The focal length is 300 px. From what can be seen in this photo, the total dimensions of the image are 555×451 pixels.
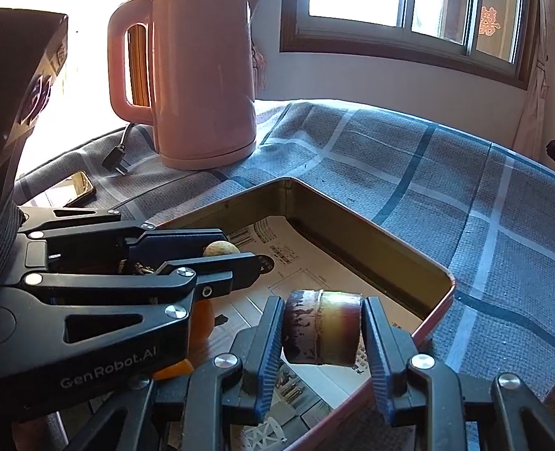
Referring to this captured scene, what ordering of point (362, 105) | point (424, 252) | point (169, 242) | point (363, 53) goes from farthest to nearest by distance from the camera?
1. point (363, 53)
2. point (362, 105)
3. point (424, 252)
4. point (169, 242)

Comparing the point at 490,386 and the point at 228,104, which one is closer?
the point at 490,386

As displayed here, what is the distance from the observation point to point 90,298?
0.082 metres

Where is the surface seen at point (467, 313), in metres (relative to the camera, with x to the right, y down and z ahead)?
(0.128, 0.061, 0.164)

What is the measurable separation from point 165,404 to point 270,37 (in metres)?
1.095

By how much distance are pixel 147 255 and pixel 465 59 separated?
1.764 meters

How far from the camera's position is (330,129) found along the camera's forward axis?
35.2 cm

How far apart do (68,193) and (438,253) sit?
405 millimetres

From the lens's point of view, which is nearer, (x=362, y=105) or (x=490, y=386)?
(x=490, y=386)

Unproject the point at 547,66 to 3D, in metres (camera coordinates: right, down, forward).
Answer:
(1.886, -1.192, 1.202)

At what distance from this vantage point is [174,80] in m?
0.297

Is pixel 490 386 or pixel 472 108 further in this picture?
pixel 472 108

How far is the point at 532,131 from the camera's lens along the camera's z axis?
1.442 m

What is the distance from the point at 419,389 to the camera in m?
0.064

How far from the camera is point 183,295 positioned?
10.5 cm

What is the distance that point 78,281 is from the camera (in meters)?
0.082

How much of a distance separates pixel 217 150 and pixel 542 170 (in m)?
0.384

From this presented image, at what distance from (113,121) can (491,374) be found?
1182mm

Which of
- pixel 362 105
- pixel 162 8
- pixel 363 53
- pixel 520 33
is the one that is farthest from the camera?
pixel 520 33

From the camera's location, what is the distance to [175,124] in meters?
0.324

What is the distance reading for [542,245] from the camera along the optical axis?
0.197 metres

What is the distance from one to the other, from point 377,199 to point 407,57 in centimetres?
119.0

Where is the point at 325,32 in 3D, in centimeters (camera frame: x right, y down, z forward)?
(16.3, -77.2, 98.2)
